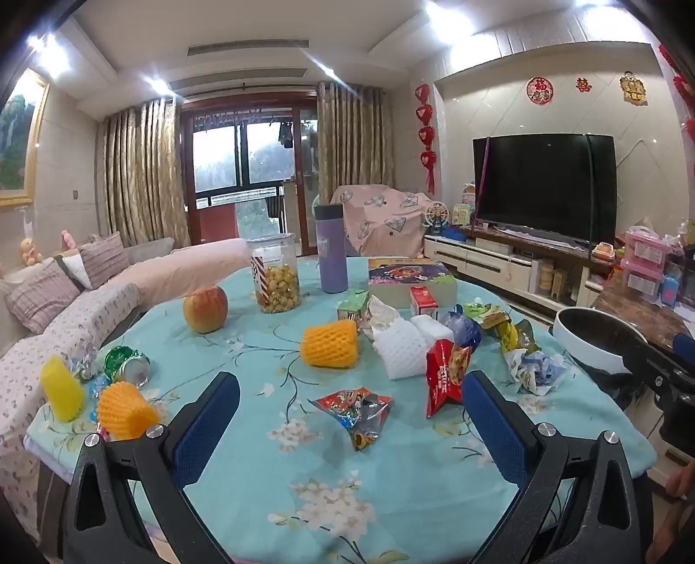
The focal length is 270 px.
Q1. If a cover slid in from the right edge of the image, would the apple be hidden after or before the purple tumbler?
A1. after

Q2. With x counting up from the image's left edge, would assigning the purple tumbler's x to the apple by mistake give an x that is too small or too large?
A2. too large

